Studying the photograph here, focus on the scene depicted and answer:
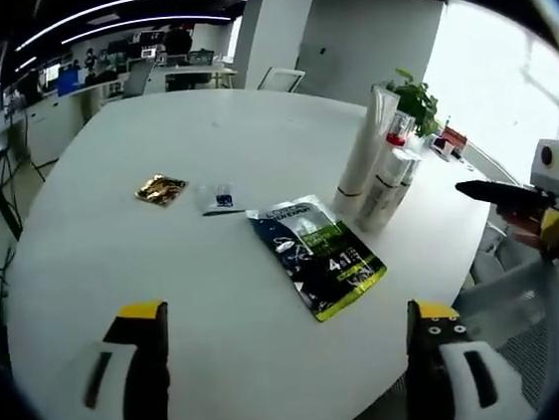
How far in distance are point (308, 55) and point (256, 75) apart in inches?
48.30

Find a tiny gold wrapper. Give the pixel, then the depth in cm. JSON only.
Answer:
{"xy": [159, 190], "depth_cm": 27.3}

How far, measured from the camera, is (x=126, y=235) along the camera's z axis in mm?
205

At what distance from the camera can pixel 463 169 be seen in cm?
85.3

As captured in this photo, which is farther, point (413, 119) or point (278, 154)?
point (278, 154)

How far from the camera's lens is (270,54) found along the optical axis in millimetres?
2265

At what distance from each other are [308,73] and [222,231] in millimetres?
3666

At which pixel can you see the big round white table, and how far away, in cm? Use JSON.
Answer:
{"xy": [214, 161], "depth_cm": 35.9}

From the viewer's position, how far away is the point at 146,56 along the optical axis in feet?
9.254

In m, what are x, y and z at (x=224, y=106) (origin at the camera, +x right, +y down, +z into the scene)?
(-0.192, -0.351, 0.641)

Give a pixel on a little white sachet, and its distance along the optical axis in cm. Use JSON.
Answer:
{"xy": [222, 198], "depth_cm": 28.6}

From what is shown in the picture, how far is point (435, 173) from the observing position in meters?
0.596

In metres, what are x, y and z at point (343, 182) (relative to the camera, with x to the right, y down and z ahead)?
(0.091, -0.039, 0.287)

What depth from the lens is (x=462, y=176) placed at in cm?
71.2

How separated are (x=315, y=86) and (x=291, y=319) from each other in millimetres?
3583

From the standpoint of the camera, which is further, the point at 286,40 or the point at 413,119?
the point at 286,40

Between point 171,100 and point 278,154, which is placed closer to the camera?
point 278,154

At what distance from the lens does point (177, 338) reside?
0.459ft

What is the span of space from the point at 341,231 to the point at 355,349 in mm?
156

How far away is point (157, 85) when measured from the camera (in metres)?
1.609
